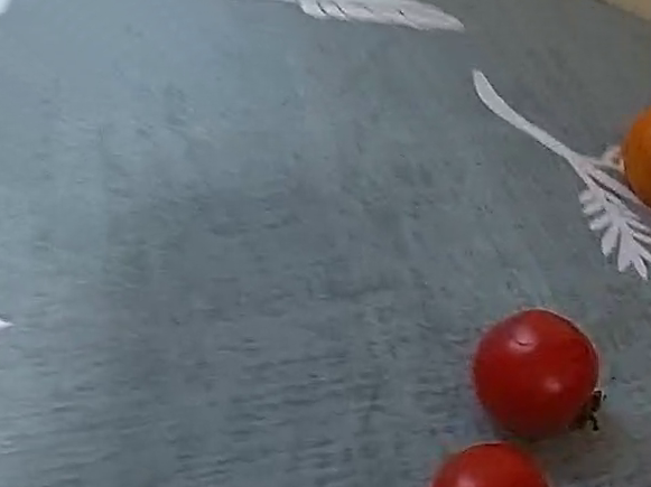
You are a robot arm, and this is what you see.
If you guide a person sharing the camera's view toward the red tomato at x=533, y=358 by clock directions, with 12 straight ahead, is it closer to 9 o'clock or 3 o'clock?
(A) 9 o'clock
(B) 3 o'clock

(B) 3 o'clock

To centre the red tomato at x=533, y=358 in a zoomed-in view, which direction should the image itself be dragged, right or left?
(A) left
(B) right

(A) left

